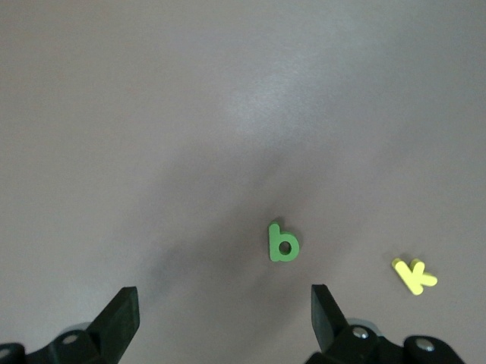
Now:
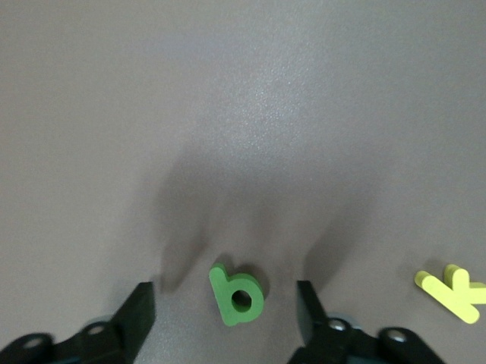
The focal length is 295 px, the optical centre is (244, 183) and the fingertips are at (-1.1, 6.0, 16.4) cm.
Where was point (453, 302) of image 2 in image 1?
[410, 281]
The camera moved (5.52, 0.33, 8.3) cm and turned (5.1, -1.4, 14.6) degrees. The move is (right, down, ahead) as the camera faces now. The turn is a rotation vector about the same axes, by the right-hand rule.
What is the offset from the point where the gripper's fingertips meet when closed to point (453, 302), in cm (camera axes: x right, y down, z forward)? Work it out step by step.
Match in image 1: (410, 281)
Lens distortion: small
With the camera's turn undone = (410, 281) rotated by (-5.1, 1.4, -14.6) degrees = (448, 264)
Disparity in y = 264 - 302 = -38 px
Pixels from centre = 264 - 183 = 81 px
Depth = (focal length * move down - pixels from centre * move ahead) / disparity = (295 * 0.33 - 81 * 8.3) / (-38) = (97.35 - 672.3) / (-38) = -574.95 / (-38) = 15.1 cm
Right of the camera: about 10.9 cm
Down from the camera: about 6.2 cm
Offset = (right, down, depth) - fingertips = (10.9, 6.2, 15.1) - (-1.1, 6.0, 16.4) = (12.0, 0.2, -1.3) cm
Is that point where the fingertips would close? no
